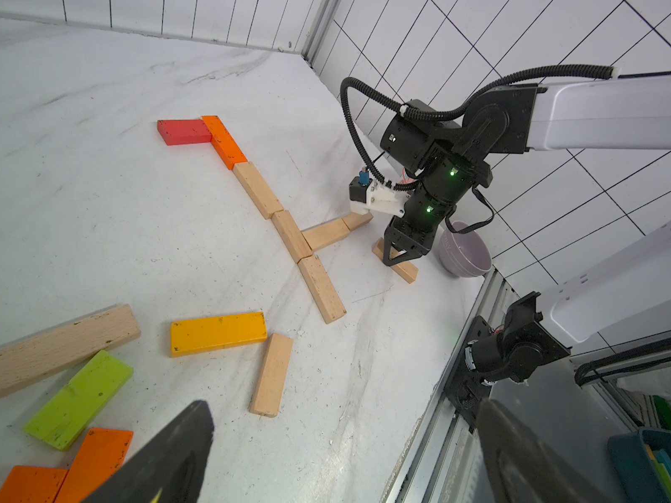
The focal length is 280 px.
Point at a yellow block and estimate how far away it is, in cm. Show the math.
Location: (208, 334)
Opposite edges: (214, 317), (219, 348)
Apparent size = √((219 − 214)² + (348 − 317)²) = 31 px
Physical size ≈ 3.0 cm
Depth = focal length × physical size / apparent size = 280 × 3.0 / 31 = 27.1 cm
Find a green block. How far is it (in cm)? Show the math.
Location: (57, 425)
Opposite edges: (64, 386), (95, 415)
Apparent size = √((95 − 64)² + (415 − 386)²) = 42 px
Physical size ≈ 3.1 cm
Depth = focal length × physical size / apparent size = 280 × 3.1 / 42 = 20.7 cm
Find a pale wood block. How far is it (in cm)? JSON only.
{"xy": [266, 399], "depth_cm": 27.7}
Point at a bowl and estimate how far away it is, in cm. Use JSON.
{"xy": [476, 263], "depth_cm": 57.9}
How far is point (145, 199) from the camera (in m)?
0.324
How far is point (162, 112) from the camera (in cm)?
40.0
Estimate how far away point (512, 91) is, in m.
0.276
